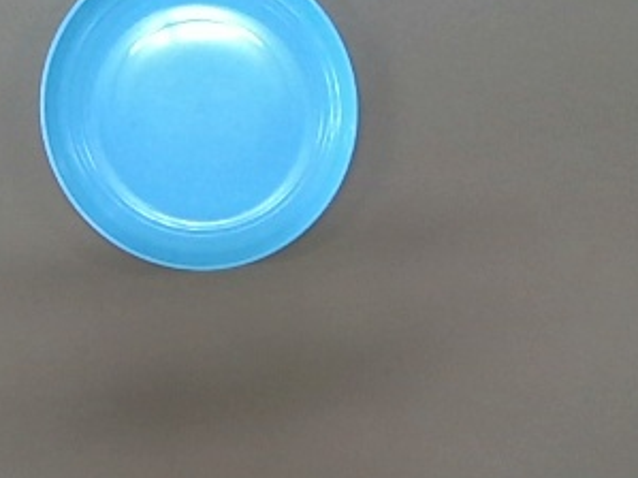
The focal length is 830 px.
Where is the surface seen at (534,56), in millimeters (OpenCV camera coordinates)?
(139, -118, 561)

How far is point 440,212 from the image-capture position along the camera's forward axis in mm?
575

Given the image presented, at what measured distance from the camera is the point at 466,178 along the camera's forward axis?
1.876 ft

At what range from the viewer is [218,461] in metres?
0.592

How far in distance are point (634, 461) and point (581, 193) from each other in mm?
216

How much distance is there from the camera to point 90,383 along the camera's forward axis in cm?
56.8

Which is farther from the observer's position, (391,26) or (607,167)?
(607,167)

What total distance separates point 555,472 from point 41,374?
15.28 inches

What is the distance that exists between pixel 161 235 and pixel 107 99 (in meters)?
0.093

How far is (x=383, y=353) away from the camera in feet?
1.935

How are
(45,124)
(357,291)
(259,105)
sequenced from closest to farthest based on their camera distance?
(45,124), (259,105), (357,291)

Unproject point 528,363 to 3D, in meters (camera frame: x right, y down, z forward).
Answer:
(0.151, 0.091, 0.606)

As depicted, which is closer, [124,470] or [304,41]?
[304,41]

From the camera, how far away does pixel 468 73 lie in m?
0.558

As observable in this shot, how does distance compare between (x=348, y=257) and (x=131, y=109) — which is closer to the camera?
(x=131, y=109)

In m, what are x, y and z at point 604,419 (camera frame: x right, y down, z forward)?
(0.212, 0.135, 0.622)

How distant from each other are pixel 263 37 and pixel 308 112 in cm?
5.4

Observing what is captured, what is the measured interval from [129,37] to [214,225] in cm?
13.0

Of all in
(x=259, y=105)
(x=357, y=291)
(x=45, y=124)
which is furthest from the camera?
(x=357, y=291)

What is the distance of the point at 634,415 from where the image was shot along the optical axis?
62.5 cm

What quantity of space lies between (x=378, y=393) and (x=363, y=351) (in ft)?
0.115

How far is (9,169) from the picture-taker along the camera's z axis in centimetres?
53.2

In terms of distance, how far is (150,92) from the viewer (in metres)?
0.529
